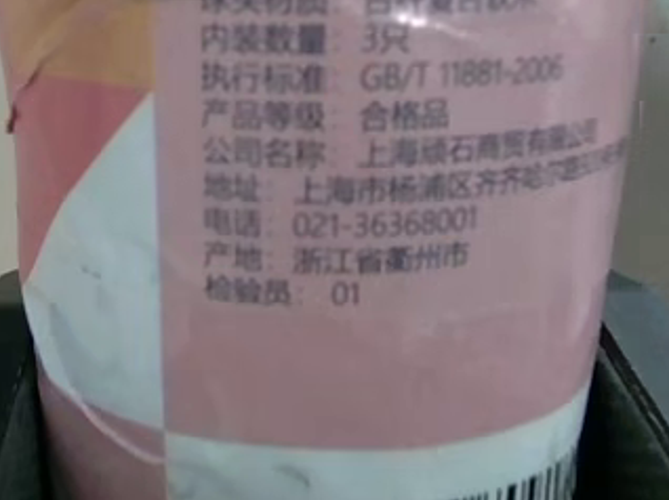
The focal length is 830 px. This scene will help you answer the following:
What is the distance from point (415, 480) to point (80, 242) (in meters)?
0.03

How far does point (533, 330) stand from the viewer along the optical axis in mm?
61

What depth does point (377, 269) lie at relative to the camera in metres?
0.06

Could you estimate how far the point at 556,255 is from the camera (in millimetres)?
61

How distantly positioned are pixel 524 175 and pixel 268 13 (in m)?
0.02

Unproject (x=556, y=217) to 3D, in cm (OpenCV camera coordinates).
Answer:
(1.6, -0.2, 6.1)

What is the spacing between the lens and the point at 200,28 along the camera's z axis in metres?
0.05

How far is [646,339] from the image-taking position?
72 millimetres

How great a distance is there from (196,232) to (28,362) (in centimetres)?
2.3

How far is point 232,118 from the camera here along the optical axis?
5.4 centimetres

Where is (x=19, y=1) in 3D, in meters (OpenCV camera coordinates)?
(-0.023, -0.018, 0.057)

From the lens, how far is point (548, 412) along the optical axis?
64mm

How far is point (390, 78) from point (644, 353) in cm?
3.3

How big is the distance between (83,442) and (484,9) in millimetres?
43

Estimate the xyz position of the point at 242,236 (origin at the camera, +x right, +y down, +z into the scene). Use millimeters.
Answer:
(-6, -1, 55)

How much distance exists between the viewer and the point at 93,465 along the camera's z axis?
0.204 feet

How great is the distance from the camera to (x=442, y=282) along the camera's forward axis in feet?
0.19
